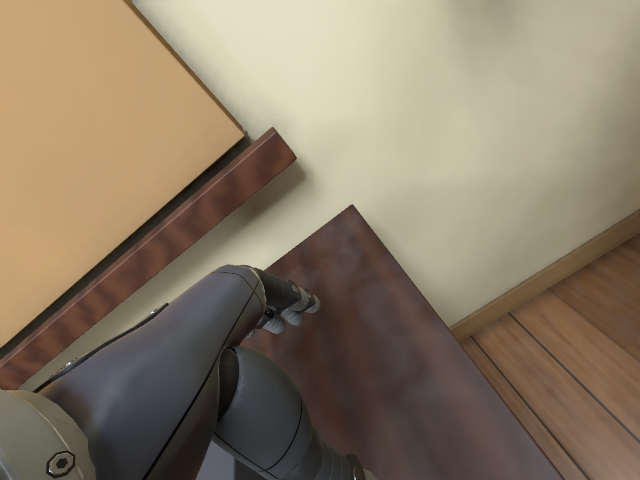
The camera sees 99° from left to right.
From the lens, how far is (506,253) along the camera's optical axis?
0.682 metres

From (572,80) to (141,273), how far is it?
2.245 feet

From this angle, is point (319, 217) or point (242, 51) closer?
point (242, 51)

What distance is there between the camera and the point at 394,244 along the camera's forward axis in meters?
0.532

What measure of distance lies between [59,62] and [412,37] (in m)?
0.346

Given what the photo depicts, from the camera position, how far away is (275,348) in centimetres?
31.0

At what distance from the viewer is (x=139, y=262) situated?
13.09 inches

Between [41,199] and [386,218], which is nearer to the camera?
[41,199]

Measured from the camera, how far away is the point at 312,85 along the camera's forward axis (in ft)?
1.042

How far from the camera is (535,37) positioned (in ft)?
1.194

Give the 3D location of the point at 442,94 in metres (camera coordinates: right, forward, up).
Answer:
(0.167, 0.373, 0.198)

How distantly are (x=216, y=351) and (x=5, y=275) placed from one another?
1.308ft

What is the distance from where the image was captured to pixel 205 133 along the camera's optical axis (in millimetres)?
287

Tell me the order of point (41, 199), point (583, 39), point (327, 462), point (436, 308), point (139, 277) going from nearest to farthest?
point (327, 462), point (41, 199), point (139, 277), point (583, 39), point (436, 308)

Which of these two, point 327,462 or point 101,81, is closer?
point 327,462

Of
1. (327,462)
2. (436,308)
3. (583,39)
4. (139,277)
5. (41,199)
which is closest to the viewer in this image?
(327,462)

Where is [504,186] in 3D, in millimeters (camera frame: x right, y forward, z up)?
(355, 527, 103)

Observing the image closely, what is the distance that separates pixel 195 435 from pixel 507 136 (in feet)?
1.836

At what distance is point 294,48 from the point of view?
0.291 meters

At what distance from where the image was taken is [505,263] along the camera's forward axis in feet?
2.333

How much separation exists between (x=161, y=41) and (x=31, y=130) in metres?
0.141

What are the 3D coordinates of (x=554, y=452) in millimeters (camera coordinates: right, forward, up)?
(584, 682, -529)

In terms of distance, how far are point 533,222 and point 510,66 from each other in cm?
39.8
